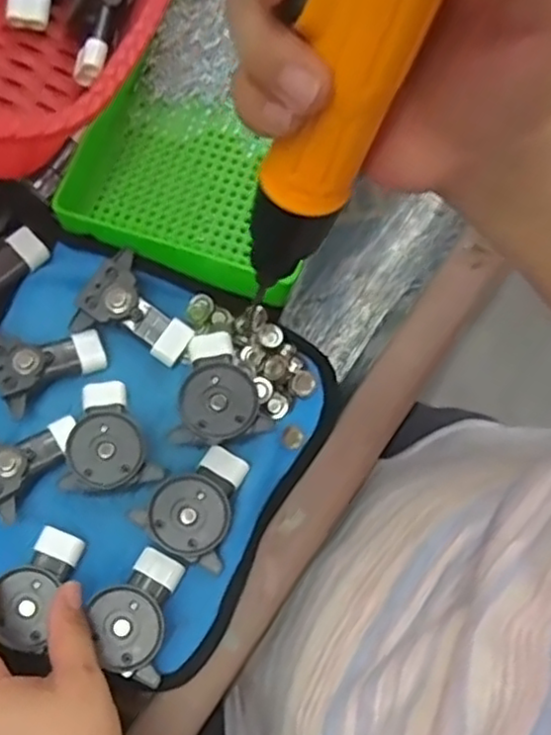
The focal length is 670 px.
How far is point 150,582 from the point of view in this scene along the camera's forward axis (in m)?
0.335

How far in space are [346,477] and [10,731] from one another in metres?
0.223

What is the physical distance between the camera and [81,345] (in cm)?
38.2

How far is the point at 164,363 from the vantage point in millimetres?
389

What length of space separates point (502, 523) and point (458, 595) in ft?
0.131

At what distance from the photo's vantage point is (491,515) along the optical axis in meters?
0.334

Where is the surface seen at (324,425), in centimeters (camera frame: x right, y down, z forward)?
(2.4, 3.6, 38.5)

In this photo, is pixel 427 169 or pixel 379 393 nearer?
pixel 427 169

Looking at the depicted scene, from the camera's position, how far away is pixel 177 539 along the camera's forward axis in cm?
33.5

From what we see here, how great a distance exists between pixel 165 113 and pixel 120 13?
0.061 meters

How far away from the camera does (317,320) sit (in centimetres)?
42.1

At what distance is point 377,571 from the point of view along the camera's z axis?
1.143ft

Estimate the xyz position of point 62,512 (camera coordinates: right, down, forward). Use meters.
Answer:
(-0.122, 0.084, 0.357)

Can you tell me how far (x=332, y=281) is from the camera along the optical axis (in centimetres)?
42.7

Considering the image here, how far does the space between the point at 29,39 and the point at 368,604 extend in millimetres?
392

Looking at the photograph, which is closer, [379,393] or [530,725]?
[530,725]

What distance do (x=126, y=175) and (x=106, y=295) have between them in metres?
0.091

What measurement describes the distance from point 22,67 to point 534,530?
38.5 centimetres

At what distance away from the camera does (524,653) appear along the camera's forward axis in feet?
0.821

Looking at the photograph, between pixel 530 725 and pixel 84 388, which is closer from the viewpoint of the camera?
pixel 530 725

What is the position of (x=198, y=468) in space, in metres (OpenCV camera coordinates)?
(-0.044, 0.058, 0.361)
